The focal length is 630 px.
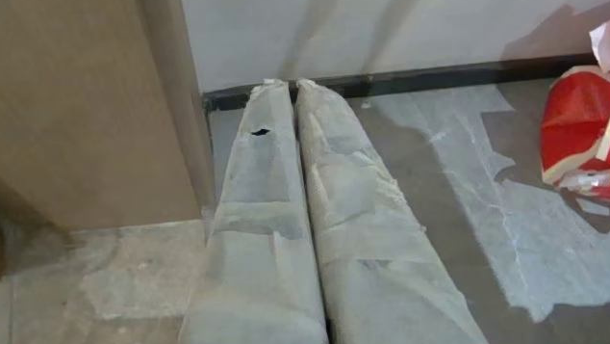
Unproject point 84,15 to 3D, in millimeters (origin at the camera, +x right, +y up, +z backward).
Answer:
(-122, 86, -333)

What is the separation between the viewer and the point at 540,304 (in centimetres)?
79.4

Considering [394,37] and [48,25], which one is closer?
[48,25]

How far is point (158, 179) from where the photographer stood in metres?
0.623

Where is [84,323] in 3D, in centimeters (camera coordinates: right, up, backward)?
(-26.2, -17.9, -73.0)

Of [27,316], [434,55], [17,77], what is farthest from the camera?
[434,55]

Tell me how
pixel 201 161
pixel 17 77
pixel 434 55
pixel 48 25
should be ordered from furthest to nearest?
pixel 434 55
pixel 201 161
pixel 17 77
pixel 48 25

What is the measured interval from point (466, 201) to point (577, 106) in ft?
0.583

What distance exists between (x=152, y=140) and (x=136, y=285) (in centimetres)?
29.4

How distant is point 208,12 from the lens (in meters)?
0.637

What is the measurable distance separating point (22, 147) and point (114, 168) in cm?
9.3

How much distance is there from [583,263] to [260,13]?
501 mm

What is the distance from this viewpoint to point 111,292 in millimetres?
745

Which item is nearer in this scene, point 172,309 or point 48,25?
point 48,25

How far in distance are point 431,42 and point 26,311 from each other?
585mm

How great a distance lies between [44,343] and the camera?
28.27 inches

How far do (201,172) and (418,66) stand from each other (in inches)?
13.47

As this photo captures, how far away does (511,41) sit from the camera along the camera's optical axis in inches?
31.66

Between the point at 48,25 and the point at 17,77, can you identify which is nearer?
the point at 48,25

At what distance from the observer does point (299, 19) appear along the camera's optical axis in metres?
0.677

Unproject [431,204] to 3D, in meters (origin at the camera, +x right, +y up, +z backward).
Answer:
(0.157, -0.040, -0.822)

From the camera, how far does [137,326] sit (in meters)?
0.737

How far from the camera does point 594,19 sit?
0.778 meters
